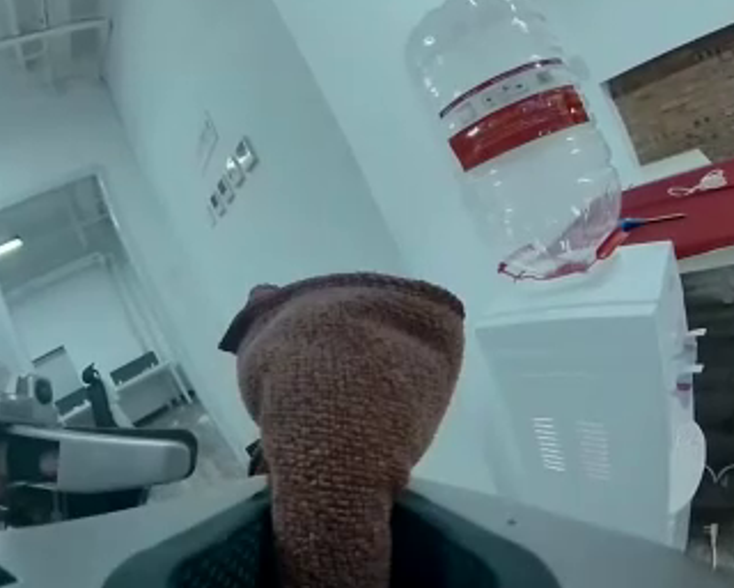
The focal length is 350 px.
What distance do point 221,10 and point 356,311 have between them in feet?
3.789

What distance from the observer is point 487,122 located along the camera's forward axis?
43.5cm

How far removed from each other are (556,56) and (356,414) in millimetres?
557

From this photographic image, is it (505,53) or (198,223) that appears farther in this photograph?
(198,223)

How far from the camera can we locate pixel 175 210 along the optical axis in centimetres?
174.1

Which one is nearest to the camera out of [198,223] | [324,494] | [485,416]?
[324,494]

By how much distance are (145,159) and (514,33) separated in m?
2.178

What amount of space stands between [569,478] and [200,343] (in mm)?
2145

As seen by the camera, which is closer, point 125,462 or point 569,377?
point 125,462

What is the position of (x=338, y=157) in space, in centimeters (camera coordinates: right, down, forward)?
(-6.1, -30.8, 74.6)

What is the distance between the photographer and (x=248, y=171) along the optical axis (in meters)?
1.033

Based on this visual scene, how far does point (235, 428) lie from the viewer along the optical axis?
2.172 m

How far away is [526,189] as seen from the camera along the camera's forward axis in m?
0.443

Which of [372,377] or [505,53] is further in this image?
[505,53]

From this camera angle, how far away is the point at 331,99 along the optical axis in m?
0.696

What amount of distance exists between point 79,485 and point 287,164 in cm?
89.3

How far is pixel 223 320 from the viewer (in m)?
1.946

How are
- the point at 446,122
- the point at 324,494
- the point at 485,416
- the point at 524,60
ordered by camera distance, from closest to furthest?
the point at 324,494 < the point at 524,60 < the point at 446,122 < the point at 485,416

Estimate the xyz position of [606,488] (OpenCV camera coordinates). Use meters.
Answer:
(0.402, 0.313, 0.468)

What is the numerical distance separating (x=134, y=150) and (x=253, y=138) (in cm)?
171.2

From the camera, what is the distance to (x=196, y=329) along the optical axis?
2093mm

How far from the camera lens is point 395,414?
0.232 ft

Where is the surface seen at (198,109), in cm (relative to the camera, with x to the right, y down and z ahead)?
(-61.0, -69.2, 110.4)
